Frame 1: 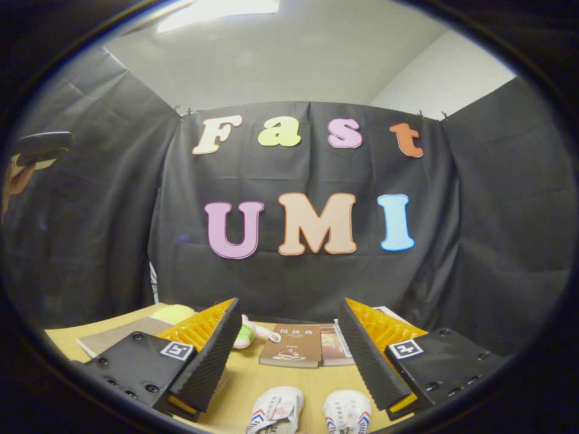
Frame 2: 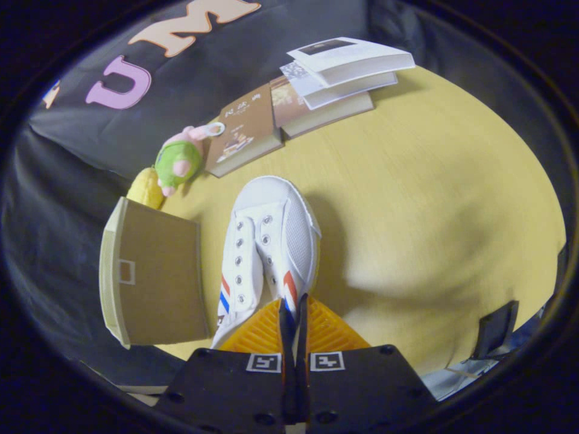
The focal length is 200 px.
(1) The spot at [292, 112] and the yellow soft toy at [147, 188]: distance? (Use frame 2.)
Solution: about 48.7 cm
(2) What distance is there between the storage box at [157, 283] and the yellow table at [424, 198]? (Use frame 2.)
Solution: about 39.6 cm
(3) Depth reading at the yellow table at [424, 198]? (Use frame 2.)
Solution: about 19.3 cm
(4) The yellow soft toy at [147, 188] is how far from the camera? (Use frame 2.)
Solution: about 48.6 cm
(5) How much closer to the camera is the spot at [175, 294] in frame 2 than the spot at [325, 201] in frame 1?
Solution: 69.4 cm
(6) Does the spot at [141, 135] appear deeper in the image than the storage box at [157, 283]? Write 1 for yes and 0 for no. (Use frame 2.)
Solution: 1
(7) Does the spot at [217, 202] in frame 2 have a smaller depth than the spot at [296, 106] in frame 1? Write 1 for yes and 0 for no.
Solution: 1
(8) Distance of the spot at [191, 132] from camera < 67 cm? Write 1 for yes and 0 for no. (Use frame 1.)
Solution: 0
